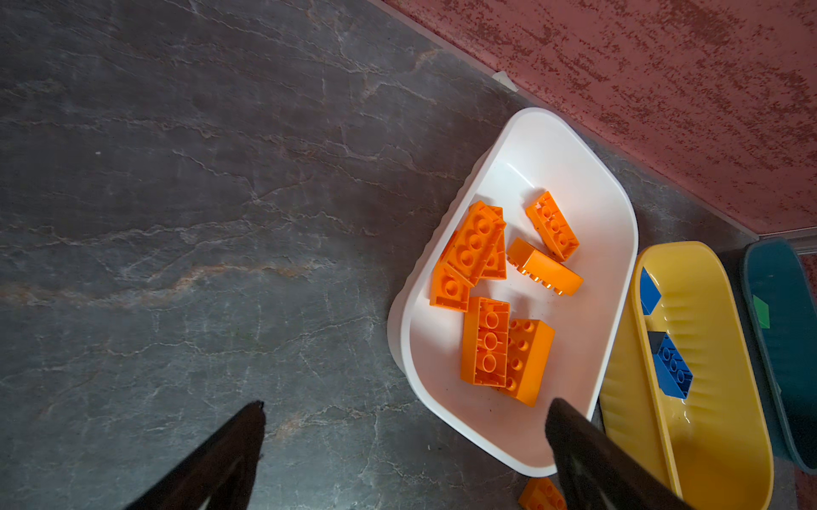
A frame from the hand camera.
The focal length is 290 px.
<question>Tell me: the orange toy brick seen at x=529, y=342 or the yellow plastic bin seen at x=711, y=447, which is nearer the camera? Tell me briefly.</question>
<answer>Should be the orange toy brick.</answer>
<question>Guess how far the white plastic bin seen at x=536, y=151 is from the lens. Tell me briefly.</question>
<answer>That's 10.8 inches.</answer>
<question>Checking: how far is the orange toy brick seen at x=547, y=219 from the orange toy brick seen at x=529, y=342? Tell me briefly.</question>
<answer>It comes to 4.8 inches.</answer>
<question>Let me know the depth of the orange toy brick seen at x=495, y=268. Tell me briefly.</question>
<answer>That's 10.4 inches.</answer>
